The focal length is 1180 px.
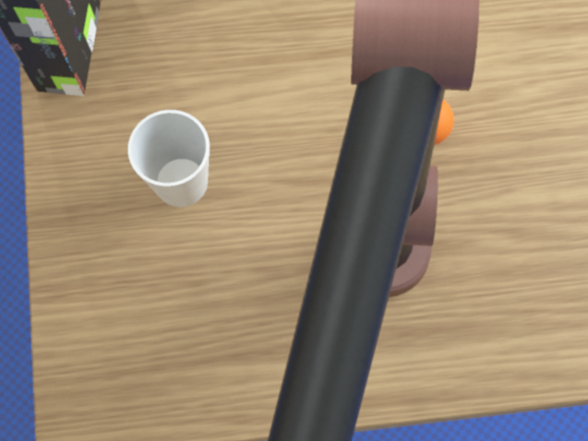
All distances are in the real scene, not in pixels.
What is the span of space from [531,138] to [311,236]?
0.273 m

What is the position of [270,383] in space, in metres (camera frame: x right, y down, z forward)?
(-0.025, 0.173, 1.255)

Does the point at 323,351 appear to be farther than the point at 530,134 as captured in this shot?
No

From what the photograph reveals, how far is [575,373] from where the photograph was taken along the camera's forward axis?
1247mm

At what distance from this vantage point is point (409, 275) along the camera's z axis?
1.249m

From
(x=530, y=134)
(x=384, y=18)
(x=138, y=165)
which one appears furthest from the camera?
(x=530, y=134)

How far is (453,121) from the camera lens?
51.30 inches

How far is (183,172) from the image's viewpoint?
4.348ft

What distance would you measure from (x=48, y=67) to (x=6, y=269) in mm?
724

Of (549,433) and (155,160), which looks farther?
(549,433)

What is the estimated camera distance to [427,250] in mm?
1257

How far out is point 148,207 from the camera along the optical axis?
1319 millimetres

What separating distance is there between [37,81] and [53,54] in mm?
84

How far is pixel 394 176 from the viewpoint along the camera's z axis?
0.812 metres

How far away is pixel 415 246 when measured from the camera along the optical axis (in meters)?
1.259

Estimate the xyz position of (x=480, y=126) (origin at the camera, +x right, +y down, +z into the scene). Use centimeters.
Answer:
(21.1, -10.6, 133.5)

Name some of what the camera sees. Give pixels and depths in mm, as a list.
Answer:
- cup [172,156]: 1321 mm

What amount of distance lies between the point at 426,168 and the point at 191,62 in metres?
0.454
